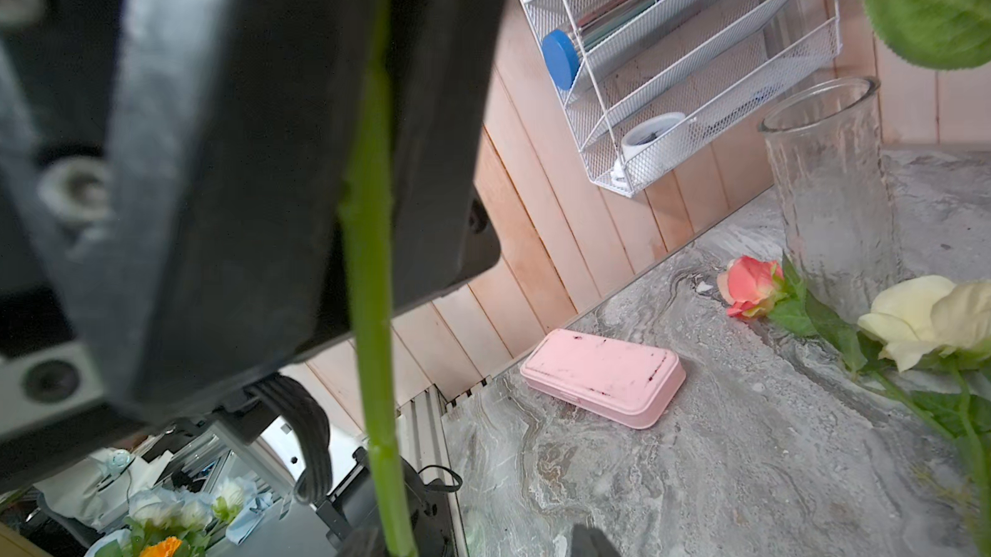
Q1. Right or left — which way should the gripper go to back away from the marble?
A1. left

Q2. Which way must the large rose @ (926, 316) move to reach the pink case @ (618, 379), left or right?
A2. left

Q3. If the robot picked up the pink case @ (618, 379) and set it down at the marble, would the object move farther from the camera or closer to the camera?
A3. closer

